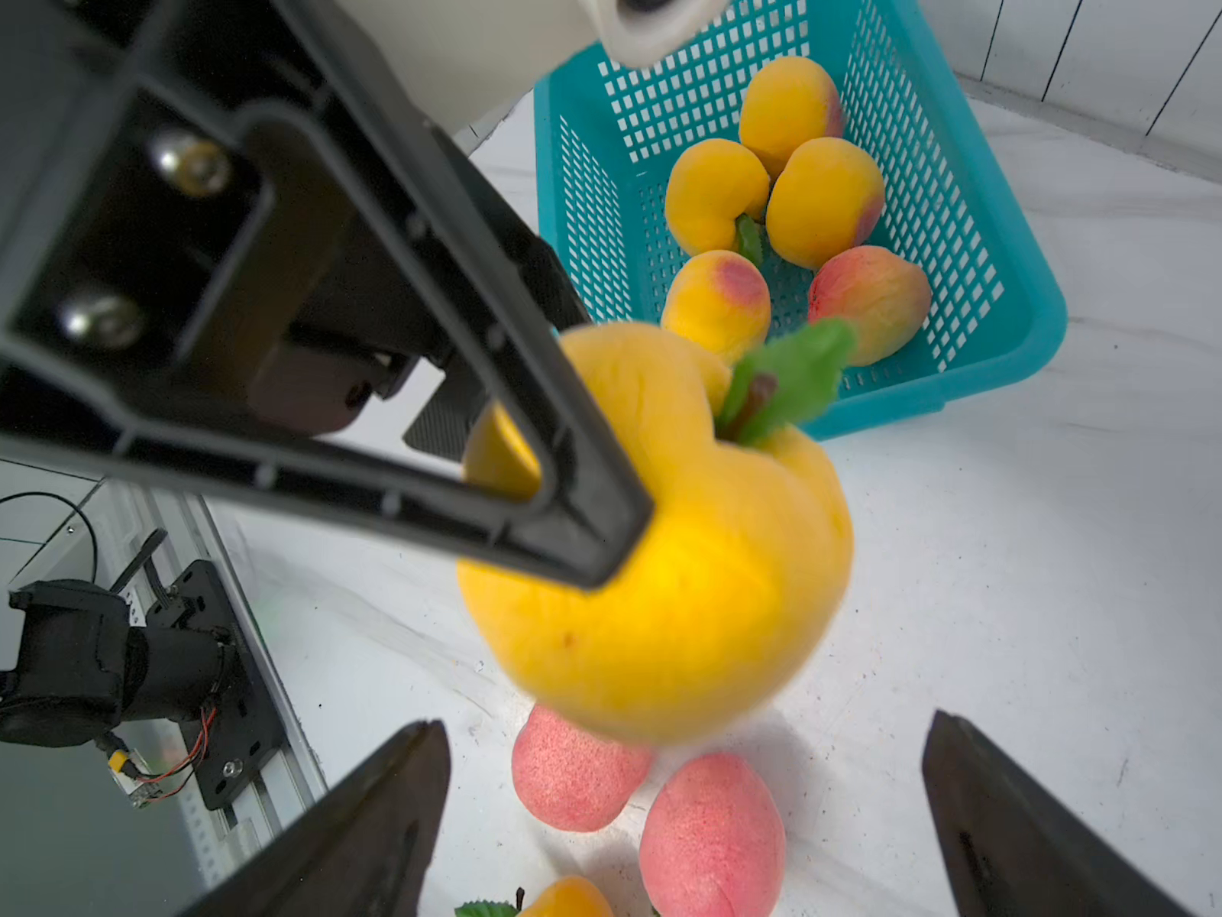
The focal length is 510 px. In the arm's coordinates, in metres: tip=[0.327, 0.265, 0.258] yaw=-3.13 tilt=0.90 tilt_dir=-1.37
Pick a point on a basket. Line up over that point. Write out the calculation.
Basket: pixel (1048, 330)
Spot straight below the gripper: (683, 751)
Error right in the picture ≈ 0.143 m
Error up in the picture ≈ 0.154 m
Picture right, in the arm's axes = (cos(yaw), sin(yaw)) = (cos(-3.13), sin(-3.13)) = (-1.000, -0.012)
Picture up, in the arm's axes = (-sin(yaw), cos(yaw)) = (0.012, -1.000)
Move = error right * picture right + error up * picture up = 0.143 * (-1.000, -0.012) + 0.154 * (0.012, -1.000) = (-0.141, -0.156) m
Target = tip + move = (0.327, 0.265) + (-0.141, -0.156) = (0.186, 0.109) m
Length of the move = sqrt((-0.141)^2 + (-0.156)^2) = 0.210 m
Lined up before the move (within 0.02 m)? 0.210 >= 0.02, so no
